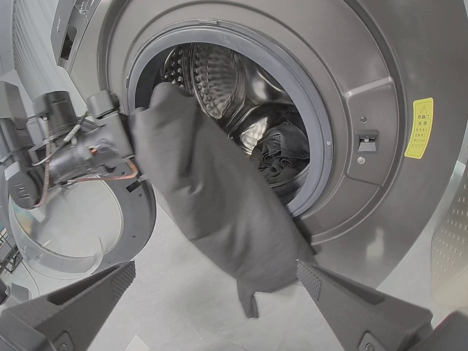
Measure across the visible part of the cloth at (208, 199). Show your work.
Actual span ≈ 11.9 cm
Edge pixels: (177, 224), (253, 165)
Span in pixels = √((253 − 177)² + (224 − 165)²) = 96 px
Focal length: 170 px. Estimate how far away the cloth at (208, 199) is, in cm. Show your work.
Depth = focal length × actual span / span in pixels = 170 × 11.9 / 96 = 21.1 cm
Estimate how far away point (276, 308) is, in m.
0.405
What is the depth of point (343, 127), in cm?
13.2
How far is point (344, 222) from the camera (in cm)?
19.6
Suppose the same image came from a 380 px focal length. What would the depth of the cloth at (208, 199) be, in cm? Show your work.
Depth = focal length × actual span / span in pixels = 380 × 11.9 / 96 = 47.1 cm
